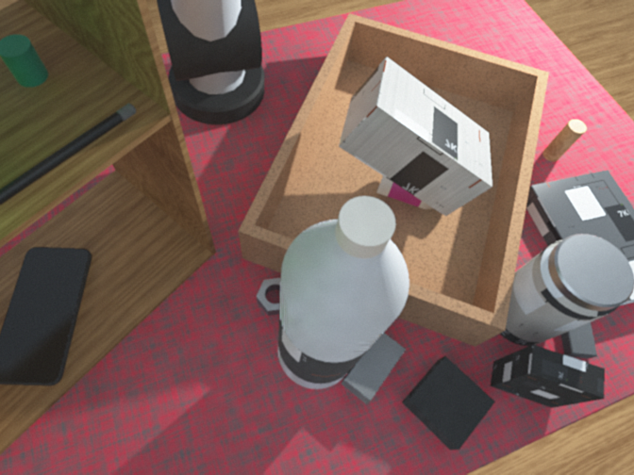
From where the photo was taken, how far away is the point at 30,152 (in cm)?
29.6

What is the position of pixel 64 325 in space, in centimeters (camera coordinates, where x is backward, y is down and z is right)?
(-48.1, 9.9, -28.4)

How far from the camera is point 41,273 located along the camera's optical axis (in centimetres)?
50.5

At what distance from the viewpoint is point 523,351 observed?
0.46m

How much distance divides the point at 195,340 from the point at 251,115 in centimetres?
34.3

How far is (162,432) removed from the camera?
456mm

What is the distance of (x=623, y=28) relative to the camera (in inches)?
80.40

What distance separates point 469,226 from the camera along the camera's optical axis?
60.0 centimetres

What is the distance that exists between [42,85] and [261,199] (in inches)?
9.57

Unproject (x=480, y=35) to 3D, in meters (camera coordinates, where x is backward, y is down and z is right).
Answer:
(-0.780, -0.353, 0.284)

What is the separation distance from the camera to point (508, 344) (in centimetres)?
53.4

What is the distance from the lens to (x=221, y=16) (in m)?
0.50

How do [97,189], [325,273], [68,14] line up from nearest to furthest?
[325,273] → [68,14] → [97,189]

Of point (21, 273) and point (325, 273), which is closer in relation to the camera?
point (325, 273)

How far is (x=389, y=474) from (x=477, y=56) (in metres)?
0.56

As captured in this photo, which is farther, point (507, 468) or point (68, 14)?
point (507, 468)

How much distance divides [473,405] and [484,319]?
0.307 ft

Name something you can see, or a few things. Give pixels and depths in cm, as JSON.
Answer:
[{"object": "block", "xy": [373, 368], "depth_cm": 47.9}, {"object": "box", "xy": [417, 139], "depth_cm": 47.1}, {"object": "cylinder", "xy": [22, 60], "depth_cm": 30.2}]
